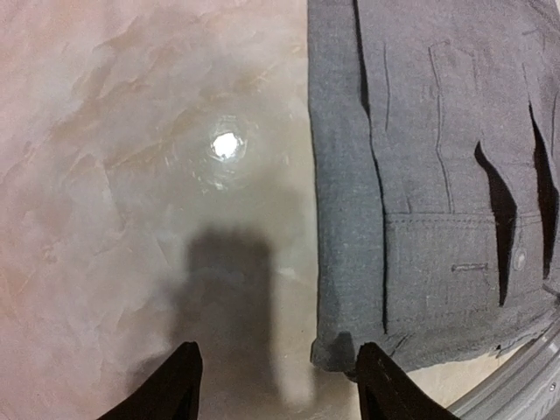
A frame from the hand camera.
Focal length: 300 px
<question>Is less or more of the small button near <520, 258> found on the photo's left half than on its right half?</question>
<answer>less</answer>
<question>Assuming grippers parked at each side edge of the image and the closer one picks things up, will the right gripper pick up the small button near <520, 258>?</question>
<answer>yes</answer>
